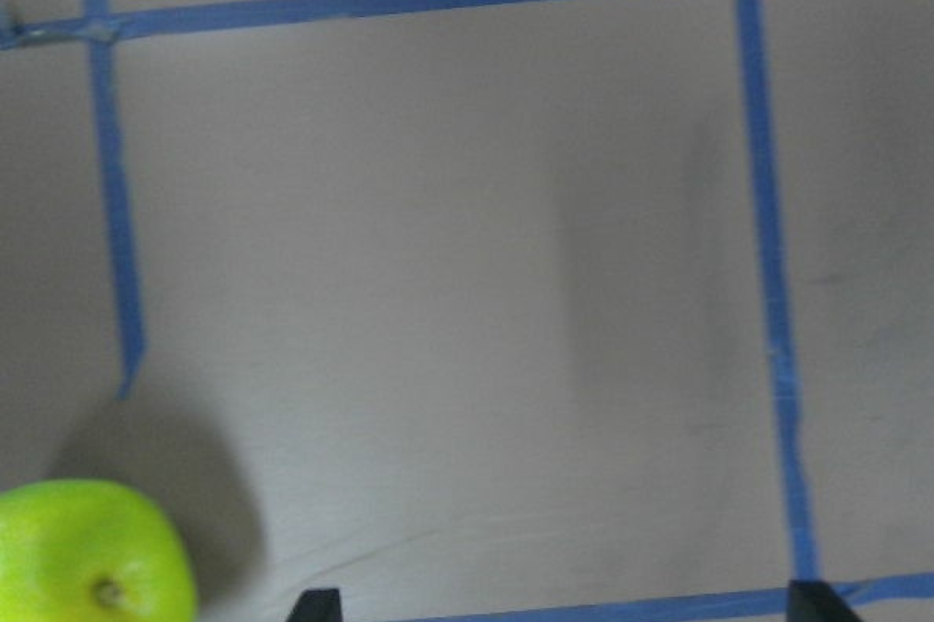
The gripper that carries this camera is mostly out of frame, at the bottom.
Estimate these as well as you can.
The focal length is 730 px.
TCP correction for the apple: left: 148 mm, down: 40 mm
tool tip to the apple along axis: 78 mm
